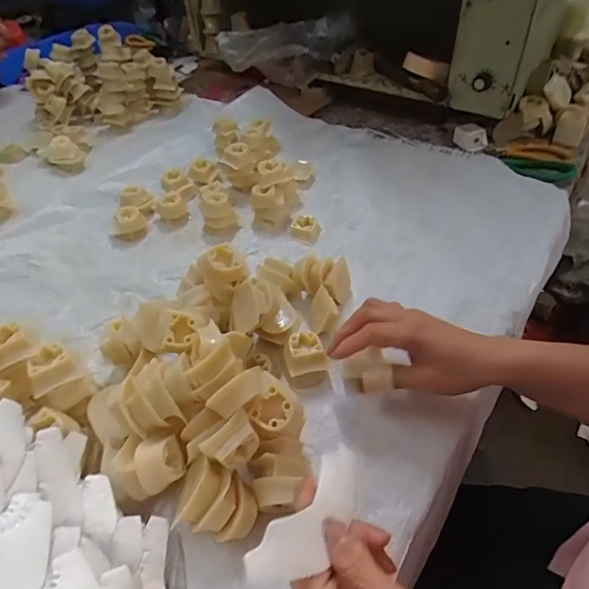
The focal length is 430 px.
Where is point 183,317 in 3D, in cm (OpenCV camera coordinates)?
(-9.9, 2.1, 38.3)

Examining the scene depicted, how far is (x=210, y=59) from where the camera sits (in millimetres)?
1003

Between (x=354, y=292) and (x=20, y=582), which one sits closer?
(x=20, y=582)

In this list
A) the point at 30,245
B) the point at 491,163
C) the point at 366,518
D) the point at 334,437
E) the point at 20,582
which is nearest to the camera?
the point at 20,582

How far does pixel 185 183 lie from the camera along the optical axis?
64.3 centimetres

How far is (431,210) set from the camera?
58.3 centimetres

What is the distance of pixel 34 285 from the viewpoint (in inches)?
20.48

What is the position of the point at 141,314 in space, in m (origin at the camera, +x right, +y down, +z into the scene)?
(-0.140, 0.018, 0.393)

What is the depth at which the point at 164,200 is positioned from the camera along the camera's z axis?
59.5cm

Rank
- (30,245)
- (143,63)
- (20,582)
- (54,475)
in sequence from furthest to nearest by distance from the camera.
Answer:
(143,63) > (30,245) > (54,475) > (20,582)

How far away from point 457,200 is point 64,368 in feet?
1.683

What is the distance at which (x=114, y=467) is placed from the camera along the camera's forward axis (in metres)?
0.305

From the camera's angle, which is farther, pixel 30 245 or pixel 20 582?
pixel 30 245

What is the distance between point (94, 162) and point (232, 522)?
63.6cm

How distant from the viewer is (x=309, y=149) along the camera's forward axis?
0.708m

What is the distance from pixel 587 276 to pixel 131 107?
1.142 metres

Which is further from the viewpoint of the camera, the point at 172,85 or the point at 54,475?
the point at 172,85

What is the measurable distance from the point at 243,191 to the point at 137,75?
0.380 metres

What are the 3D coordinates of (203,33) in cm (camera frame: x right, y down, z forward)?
(-20.2, -57.8, 94.9)

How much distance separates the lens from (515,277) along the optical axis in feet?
1.660

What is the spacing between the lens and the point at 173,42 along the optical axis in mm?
1188

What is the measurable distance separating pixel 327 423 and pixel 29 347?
259 millimetres

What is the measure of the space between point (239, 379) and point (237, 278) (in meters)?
0.137
